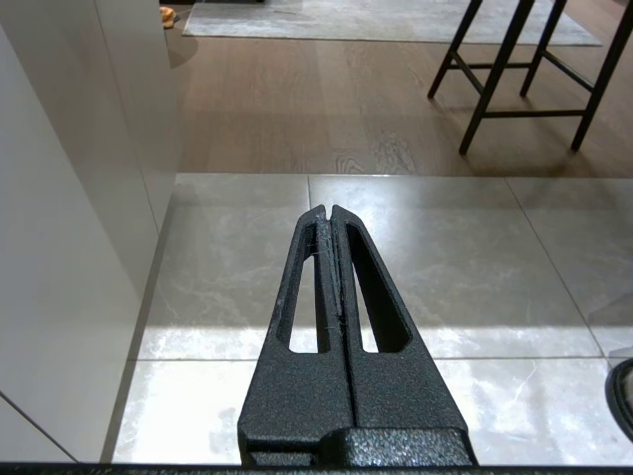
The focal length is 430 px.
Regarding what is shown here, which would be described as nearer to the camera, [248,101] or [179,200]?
[179,200]

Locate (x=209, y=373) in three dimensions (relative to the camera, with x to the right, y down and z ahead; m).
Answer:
(-0.218, 0.277, 0.849)

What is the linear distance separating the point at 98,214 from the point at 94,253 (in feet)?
0.195

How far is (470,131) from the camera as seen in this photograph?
1.423m

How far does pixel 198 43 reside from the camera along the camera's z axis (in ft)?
6.508

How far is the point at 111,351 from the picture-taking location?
680 millimetres

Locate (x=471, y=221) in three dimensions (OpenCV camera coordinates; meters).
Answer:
(0.434, -0.042, 1.232)

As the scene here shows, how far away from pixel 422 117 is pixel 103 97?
1254mm

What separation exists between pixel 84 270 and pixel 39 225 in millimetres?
135

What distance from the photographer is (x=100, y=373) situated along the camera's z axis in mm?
640

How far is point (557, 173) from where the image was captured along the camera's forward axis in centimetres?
143.0

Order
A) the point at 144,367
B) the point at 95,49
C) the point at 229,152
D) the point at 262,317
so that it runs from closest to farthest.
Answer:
the point at 95,49 → the point at 144,367 → the point at 262,317 → the point at 229,152

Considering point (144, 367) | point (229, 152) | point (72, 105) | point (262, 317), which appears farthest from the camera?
point (229, 152)

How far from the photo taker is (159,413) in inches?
30.95

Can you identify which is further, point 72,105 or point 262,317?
point 262,317

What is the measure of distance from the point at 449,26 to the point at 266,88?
1166 millimetres

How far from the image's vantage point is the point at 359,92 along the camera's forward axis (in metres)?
1.735

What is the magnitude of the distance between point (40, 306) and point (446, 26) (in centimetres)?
236.8

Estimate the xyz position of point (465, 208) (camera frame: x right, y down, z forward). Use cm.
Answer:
(42.9, -8.2, 126.7)

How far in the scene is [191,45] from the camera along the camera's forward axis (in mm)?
1967

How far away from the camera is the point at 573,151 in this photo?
5.030ft

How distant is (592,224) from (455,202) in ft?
1.263

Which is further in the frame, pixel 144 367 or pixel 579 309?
pixel 579 309
